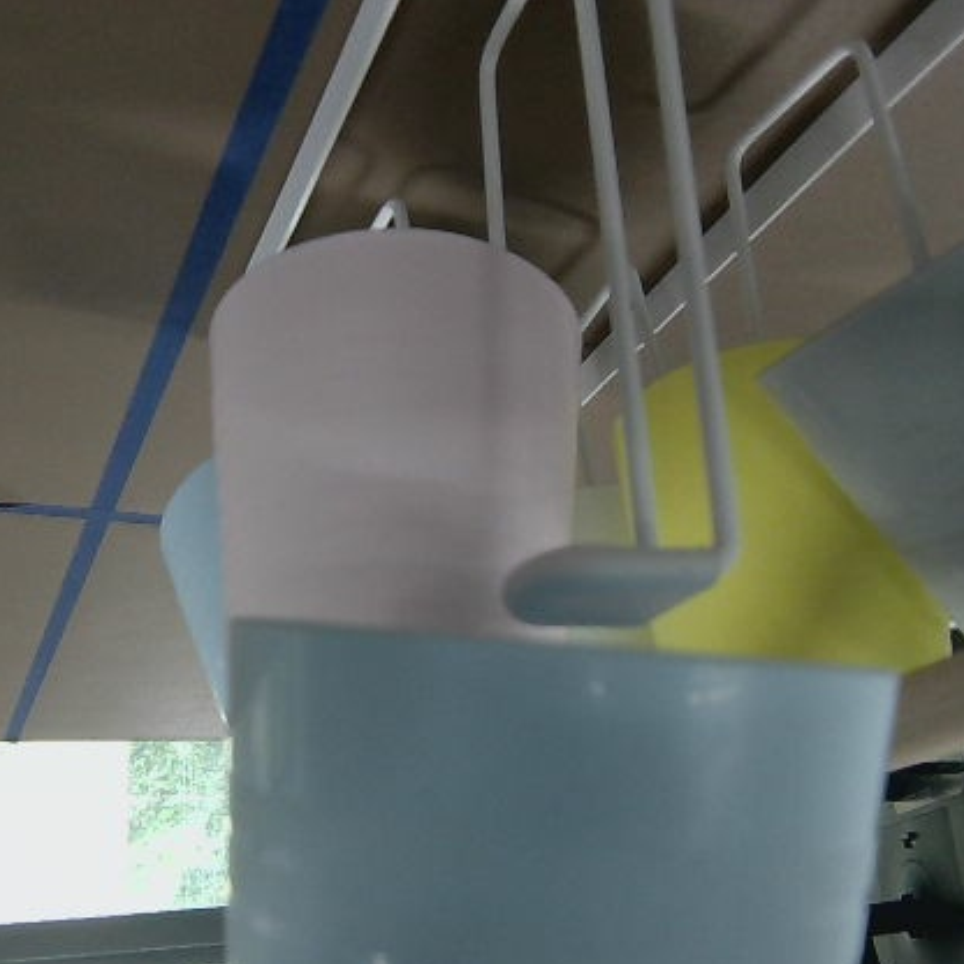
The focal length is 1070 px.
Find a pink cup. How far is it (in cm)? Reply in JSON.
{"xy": [397, 436], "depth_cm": 17.5}
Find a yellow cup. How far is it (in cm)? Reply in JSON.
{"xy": [814, 554], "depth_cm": 21.5}
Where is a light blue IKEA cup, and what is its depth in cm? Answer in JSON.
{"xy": [548, 879], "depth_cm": 7.7}
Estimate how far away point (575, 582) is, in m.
0.13
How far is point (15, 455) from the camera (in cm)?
39.9
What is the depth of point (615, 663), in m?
0.07
